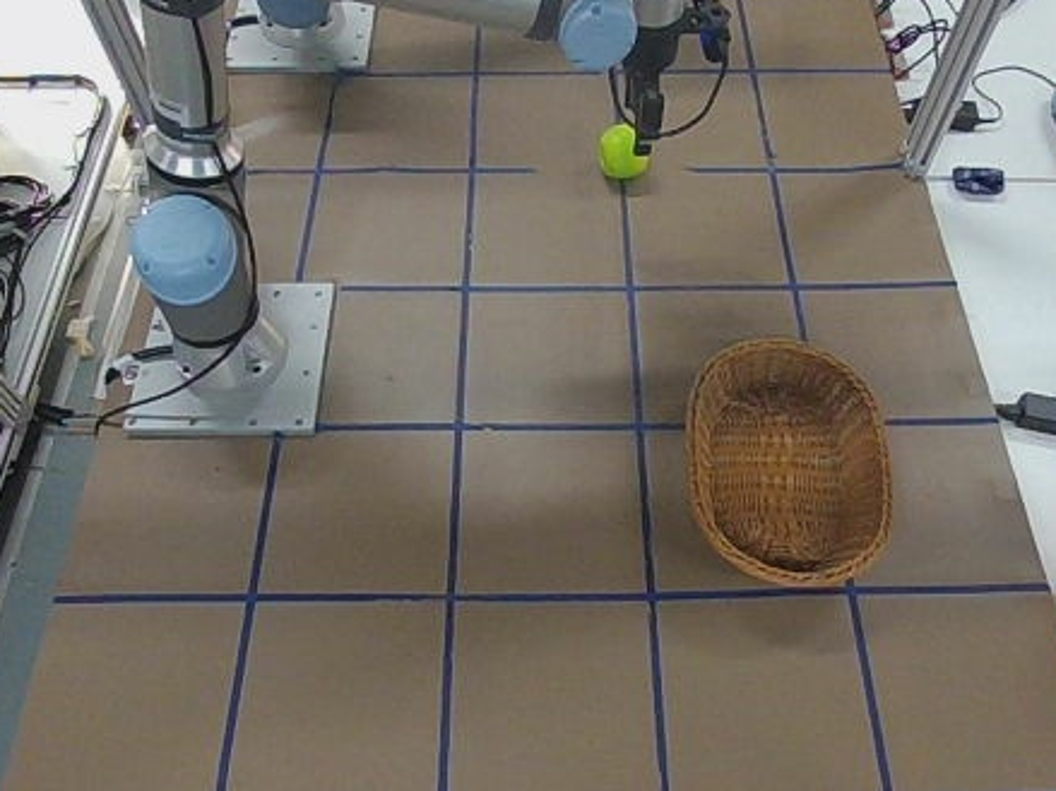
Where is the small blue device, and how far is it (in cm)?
(970, 179), 149.2 cm
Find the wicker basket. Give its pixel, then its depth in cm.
(790, 460), 113.2 cm
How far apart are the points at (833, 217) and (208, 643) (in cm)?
107.7
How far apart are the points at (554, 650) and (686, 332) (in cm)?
50.1
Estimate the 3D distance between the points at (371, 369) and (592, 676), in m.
0.53
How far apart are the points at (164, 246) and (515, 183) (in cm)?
58.2
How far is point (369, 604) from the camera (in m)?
1.06
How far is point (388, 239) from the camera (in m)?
1.35
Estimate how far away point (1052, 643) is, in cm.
103.2
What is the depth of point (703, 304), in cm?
128.4
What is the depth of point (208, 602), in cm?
106.1
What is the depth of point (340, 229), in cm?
135.8
